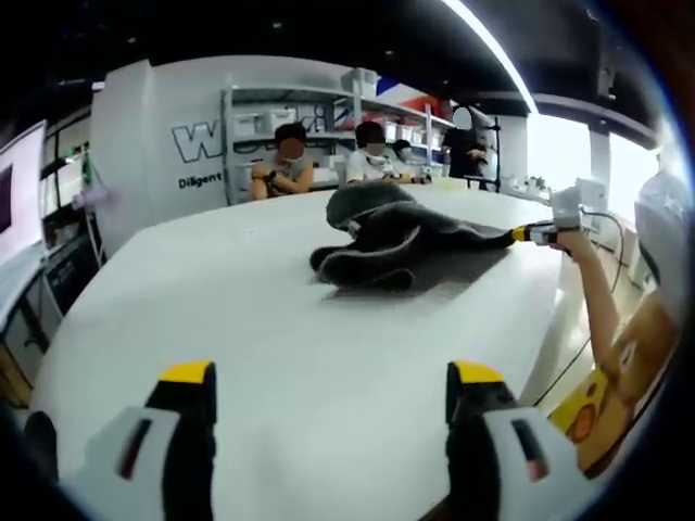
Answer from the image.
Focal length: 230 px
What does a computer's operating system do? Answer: It manages the computer's hardware and lets other programs run on it.
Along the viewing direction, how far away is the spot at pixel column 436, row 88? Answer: About 404.8 centimetres
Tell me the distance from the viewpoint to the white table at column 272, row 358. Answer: About 19.2 centimetres
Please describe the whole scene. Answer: A wide-angle view looks across a white table where a dark grey cloth lies bunched up, with black, yellow and white gripper fingers in the foreground. At the right, someone's arm reaches out with another gripper that is holding the cloth. Behind the table are several people, metal shelves with containers, and a white wall with lettering on it.
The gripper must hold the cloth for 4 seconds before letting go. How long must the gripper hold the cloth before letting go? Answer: 4 seconds
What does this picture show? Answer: It shows a crumpled dark grey cloth on a large white table, seen between two gripper jaws, with another gripper holding one end of the cloth at the right.
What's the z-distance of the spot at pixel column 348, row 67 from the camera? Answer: About 317.9 centimetres
